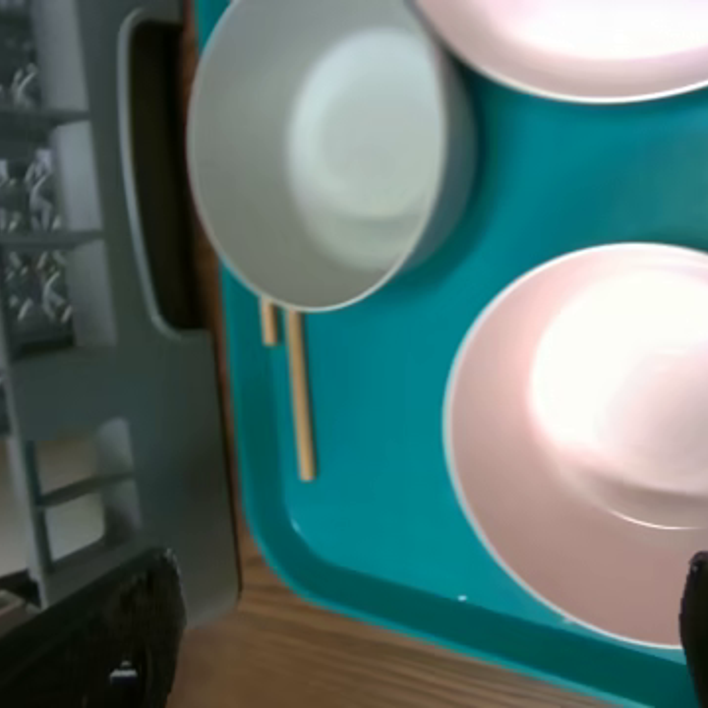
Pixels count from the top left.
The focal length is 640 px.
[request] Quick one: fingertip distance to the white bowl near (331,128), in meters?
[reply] Measured from the fingertips, the white bowl near (331,128) is 0.224 meters away.
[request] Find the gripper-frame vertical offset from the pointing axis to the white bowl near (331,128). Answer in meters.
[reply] For the arm to point straight at the white bowl near (331,128), its up/down shift in the end effector's frame is 0.045 meters up.
